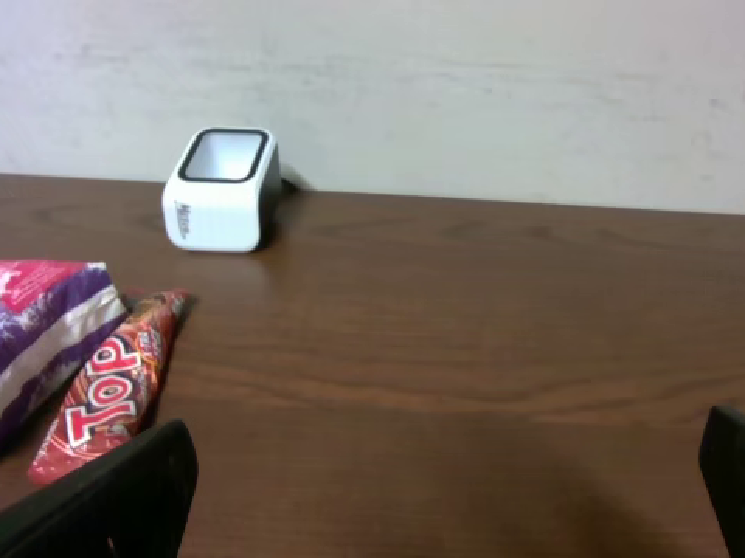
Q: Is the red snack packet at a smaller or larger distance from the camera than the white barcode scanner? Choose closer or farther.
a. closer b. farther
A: a
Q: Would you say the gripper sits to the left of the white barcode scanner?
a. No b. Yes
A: a
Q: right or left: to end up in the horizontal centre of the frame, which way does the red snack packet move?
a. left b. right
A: b
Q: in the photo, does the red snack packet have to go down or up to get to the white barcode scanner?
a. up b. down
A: a
